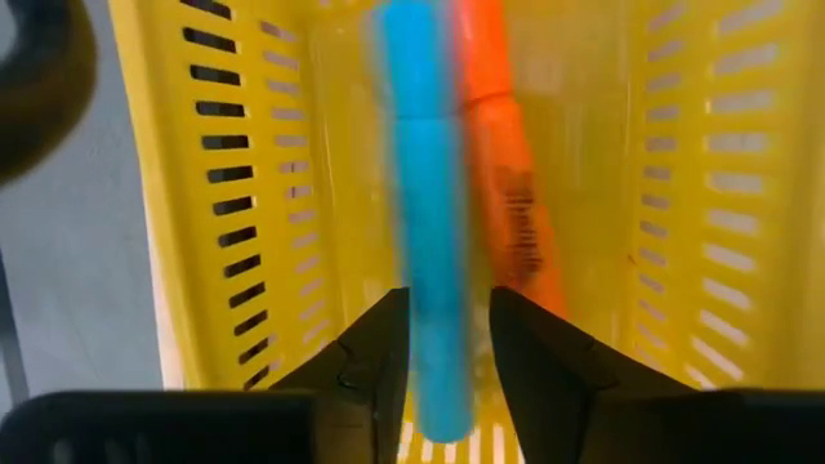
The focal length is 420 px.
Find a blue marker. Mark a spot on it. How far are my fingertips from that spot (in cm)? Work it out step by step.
Where the fingertips would meet: at (453, 309), depth ~ 11.0 cm
Blue marker: at (426, 205), depth ~ 9.6 cm
Ahead = object depth - fingertip depth = 9.6 - 11.0 = -1.4 cm
Right of the fingertips ~ -0.8 cm
Down from the fingertips ~ -2.6 cm
Distance = sqrt(ahead**2 + right**2 + down**2) = sqrt((-1.4)**2 + (-0.8)**2 + (-2.6)**2) = 3.1 cm
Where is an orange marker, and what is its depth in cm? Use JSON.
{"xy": [496, 168], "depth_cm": 10.0}
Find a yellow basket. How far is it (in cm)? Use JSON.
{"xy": [232, 193], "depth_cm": 8.7}
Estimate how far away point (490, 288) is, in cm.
10.8
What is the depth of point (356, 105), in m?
0.121
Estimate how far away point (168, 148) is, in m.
0.072
